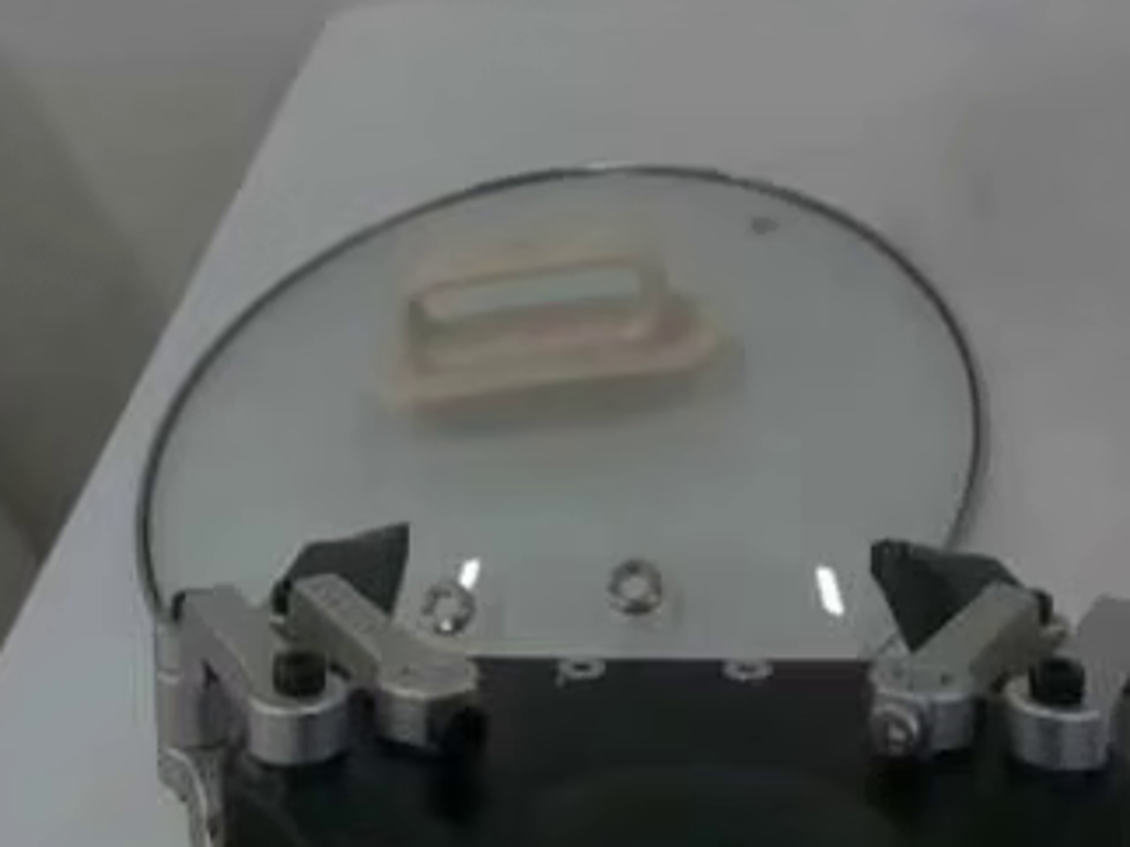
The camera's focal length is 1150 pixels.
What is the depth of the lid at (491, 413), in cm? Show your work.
Real size ≈ 28.2 cm
Edge pixels: (169, 413), (981, 413)
Apparent size = 981 − 169 = 812 px
Distance = focal length × real size / apparent size = 1150 × 28.2 / 812 = 39.9 cm
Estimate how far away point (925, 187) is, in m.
0.474
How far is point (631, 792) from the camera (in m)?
0.136
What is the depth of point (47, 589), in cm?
37.0
